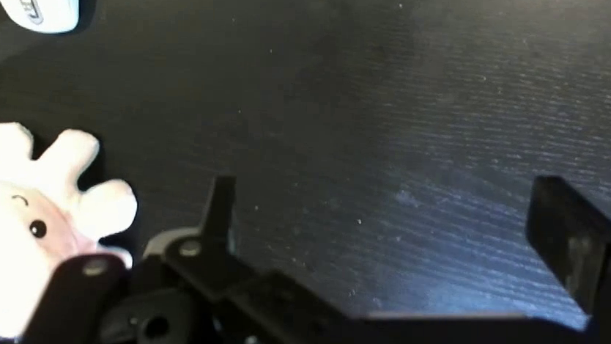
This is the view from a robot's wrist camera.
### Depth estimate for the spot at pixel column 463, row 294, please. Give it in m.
0.432 m

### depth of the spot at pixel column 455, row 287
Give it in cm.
43.1 cm

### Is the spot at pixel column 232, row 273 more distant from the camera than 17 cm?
no

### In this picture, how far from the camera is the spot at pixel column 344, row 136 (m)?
0.398 m

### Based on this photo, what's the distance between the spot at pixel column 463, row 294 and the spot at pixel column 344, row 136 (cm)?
15.8 cm

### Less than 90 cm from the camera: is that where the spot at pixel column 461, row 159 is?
yes

